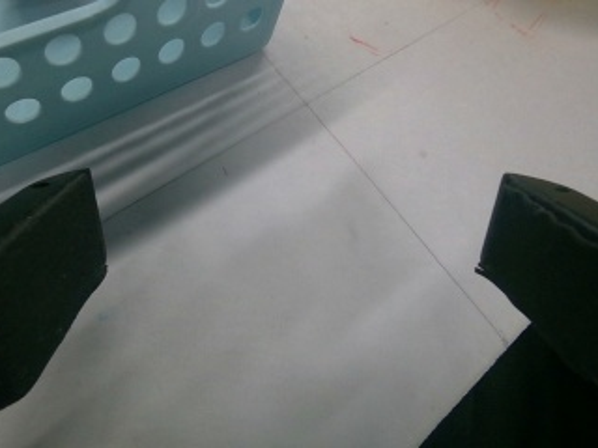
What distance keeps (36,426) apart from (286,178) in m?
0.101

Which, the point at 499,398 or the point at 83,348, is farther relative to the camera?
the point at 499,398

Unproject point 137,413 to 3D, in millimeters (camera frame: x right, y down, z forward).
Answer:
(-43, 50, 103)

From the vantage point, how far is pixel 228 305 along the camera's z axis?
0.120 meters

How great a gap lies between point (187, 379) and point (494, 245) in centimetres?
8.4

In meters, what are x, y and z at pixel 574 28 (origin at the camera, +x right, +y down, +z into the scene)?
(0.134, -0.095, 0.209)

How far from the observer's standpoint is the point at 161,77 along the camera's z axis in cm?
12.9

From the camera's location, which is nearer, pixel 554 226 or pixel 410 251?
pixel 554 226

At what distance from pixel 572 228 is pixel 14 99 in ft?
0.406

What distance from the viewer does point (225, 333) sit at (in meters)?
0.116

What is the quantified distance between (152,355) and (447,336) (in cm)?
9.2

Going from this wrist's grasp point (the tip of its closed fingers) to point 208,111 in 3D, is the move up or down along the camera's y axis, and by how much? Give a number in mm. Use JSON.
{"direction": "up", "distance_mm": 35}

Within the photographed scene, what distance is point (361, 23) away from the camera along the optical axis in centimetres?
17.4

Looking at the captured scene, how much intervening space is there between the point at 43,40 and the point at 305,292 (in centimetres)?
9.6

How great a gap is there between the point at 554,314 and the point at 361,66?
123mm

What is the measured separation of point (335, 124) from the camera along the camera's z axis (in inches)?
6.01

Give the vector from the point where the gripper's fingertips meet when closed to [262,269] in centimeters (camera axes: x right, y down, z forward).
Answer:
(-0.7, 1.9, 1.8)

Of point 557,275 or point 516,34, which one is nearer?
point 557,275

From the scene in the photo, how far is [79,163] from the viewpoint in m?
0.122

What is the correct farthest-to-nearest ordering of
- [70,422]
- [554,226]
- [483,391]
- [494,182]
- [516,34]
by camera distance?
[516,34] → [494,182] → [483,391] → [70,422] → [554,226]

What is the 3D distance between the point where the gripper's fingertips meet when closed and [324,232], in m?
0.032

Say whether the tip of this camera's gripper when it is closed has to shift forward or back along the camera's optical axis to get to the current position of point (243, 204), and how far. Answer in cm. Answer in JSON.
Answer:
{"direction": "forward", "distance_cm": 2.4}

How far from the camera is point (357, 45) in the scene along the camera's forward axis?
0.556 ft

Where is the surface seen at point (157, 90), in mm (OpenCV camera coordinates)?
(-48, -46, 134)

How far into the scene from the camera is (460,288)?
0.142 meters

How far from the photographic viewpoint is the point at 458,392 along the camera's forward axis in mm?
129

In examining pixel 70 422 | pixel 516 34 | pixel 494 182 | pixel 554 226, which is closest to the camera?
pixel 554 226
